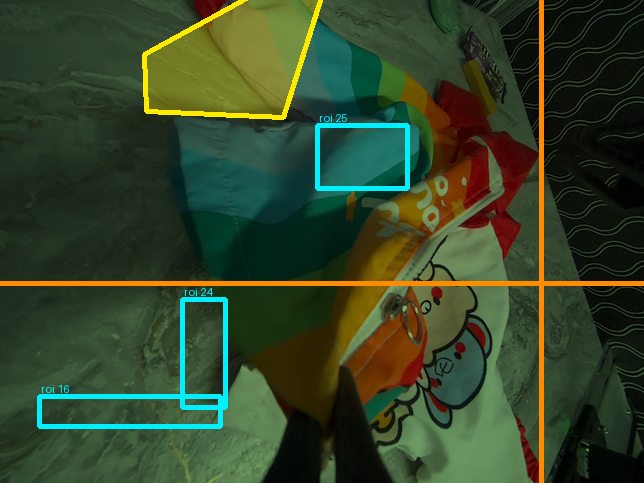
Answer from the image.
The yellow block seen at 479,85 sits 43.0 centimetres from the camera.
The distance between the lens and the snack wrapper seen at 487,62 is 45.5 centimetres.
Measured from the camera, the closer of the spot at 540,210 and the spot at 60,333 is the spot at 60,333.
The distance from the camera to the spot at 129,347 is 16.3 centimetres.
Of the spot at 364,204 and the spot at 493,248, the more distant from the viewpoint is the spot at 493,248.
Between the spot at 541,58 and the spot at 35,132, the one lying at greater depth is the spot at 541,58.
